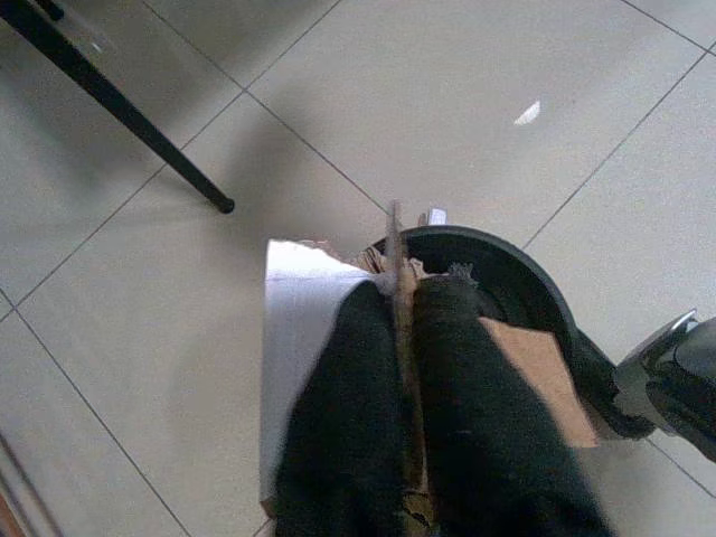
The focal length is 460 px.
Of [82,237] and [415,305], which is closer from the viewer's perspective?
[415,305]

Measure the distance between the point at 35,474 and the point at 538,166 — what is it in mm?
958

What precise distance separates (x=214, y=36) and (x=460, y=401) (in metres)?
0.994

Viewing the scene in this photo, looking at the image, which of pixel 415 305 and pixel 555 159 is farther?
pixel 555 159

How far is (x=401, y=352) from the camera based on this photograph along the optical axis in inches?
3.10

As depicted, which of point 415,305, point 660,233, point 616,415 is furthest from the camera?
point 660,233

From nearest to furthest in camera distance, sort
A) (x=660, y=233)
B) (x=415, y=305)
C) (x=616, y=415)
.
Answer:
(x=415, y=305) < (x=616, y=415) < (x=660, y=233)

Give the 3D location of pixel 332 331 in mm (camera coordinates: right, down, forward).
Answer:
(-5, 11, 78)

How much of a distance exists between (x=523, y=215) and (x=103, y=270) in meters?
0.725

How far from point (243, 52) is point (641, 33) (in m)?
0.733

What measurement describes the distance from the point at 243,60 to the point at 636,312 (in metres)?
0.816

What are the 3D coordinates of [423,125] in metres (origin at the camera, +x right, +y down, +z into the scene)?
(0.110, -0.248, 0.800)

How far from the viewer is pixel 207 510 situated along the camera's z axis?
2.209 ft

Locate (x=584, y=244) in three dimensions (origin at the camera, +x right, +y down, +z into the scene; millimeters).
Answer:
(358, -35, 723)

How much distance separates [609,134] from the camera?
0.763 m

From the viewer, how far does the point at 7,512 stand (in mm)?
691

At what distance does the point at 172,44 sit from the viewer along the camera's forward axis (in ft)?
2.916

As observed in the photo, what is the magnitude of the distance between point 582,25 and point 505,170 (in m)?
0.324

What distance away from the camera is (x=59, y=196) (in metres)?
0.836

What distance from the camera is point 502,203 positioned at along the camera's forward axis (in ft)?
2.463

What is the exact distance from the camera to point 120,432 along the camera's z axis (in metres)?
0.715

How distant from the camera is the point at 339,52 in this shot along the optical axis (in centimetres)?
85.3
